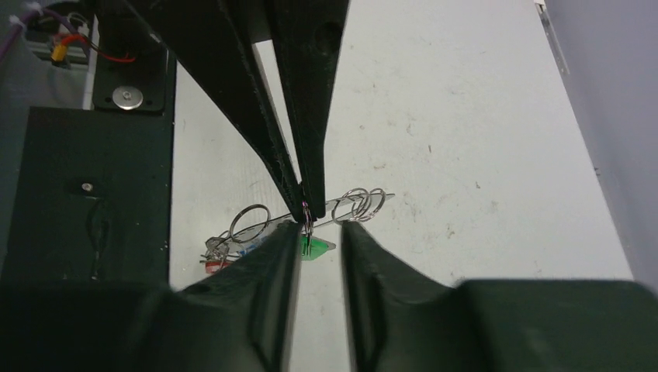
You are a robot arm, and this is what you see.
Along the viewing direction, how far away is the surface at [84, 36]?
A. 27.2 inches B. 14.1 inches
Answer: B
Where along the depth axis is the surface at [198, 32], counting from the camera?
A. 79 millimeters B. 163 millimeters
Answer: A
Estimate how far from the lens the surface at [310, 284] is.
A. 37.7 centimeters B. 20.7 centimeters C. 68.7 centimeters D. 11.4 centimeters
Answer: A
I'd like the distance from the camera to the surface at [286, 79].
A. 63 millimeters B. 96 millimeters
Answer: B
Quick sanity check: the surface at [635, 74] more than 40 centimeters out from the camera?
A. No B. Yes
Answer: B
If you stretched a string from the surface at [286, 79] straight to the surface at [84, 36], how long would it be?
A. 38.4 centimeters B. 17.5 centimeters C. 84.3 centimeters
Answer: A
